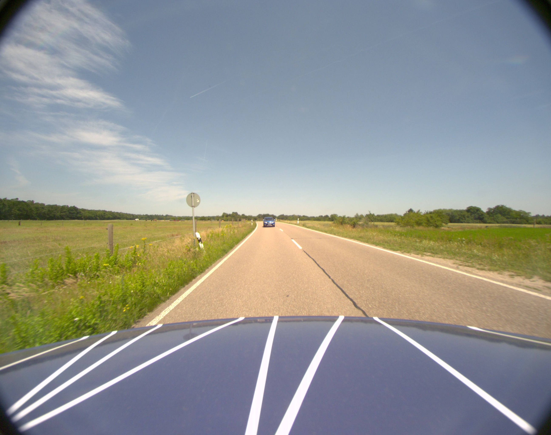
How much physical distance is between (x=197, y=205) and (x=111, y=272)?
3442mm

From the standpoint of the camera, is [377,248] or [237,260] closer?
[237,260]

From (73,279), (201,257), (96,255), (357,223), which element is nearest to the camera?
(73,279)

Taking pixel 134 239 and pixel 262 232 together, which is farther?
pixel 262 232

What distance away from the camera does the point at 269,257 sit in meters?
8.27

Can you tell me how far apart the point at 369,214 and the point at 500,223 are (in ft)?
171

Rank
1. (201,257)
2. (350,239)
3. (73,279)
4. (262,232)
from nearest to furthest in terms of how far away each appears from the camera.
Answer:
(73,279), (201,257), (350,239), (262,232)

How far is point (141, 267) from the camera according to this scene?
5299 millimetres

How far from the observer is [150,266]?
21.0 feet

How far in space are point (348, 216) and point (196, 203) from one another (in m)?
25.7

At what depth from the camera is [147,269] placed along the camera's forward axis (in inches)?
226

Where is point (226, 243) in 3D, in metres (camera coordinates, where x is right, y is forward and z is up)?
(-2.88, 11.09, -1.38)

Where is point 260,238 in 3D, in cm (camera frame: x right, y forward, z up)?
(-130, 1514, -150)

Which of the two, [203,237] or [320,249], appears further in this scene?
[203,237]

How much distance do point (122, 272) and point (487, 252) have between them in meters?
12.3

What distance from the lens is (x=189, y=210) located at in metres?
7.75

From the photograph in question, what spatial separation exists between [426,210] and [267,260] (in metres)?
49.8

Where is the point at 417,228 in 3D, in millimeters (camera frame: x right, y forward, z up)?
(24886, 34117, -1483)

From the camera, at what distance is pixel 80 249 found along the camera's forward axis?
34.8 feet

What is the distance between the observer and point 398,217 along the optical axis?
3895 cm

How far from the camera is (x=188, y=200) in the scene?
25.3ft

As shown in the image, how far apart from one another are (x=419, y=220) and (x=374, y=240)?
113 feet

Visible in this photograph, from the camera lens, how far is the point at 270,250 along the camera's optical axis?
9.77 metres
